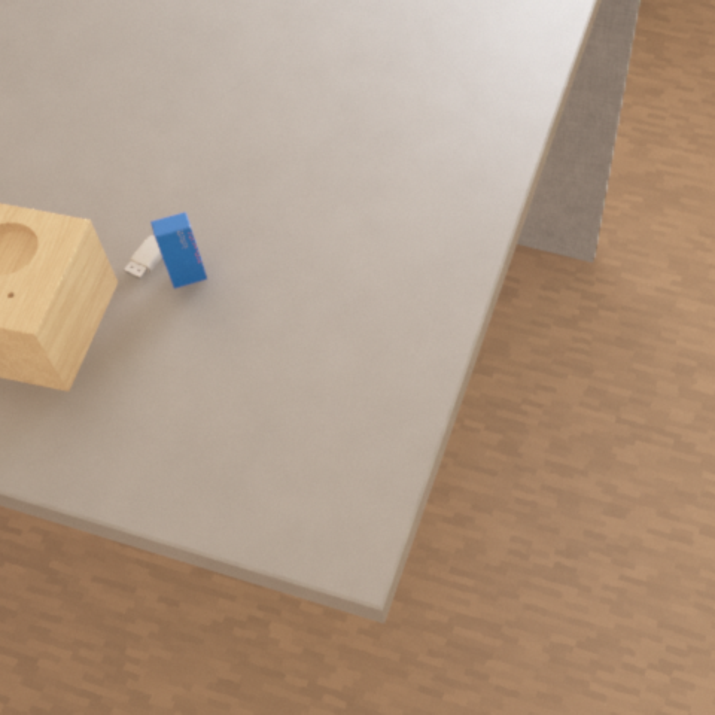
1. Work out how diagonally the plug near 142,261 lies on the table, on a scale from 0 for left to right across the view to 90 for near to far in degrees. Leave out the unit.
60
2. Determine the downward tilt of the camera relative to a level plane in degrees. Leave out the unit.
59
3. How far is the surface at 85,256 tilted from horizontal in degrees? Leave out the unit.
90
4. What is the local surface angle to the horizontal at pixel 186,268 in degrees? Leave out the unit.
90
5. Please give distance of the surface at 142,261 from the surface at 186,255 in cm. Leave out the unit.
4.8
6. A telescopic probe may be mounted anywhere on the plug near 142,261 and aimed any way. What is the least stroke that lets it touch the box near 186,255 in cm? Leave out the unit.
1.2
